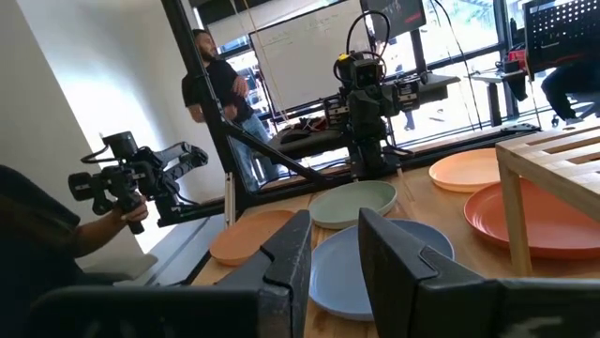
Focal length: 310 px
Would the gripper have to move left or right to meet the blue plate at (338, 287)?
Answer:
right
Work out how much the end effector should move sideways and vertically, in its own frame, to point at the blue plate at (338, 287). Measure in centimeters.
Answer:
3.3 to the right / 23.2 down
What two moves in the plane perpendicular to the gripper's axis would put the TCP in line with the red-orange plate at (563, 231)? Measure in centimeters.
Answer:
32.0 to the right / 15.3 down
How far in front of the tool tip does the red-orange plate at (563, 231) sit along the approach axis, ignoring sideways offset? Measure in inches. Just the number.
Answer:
9.4
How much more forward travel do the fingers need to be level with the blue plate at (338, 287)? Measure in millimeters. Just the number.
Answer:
227
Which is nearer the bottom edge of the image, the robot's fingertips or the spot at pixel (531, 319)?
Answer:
the spot at pixel (531, 319)
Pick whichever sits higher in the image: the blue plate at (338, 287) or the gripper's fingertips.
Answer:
the gripper's fingertips
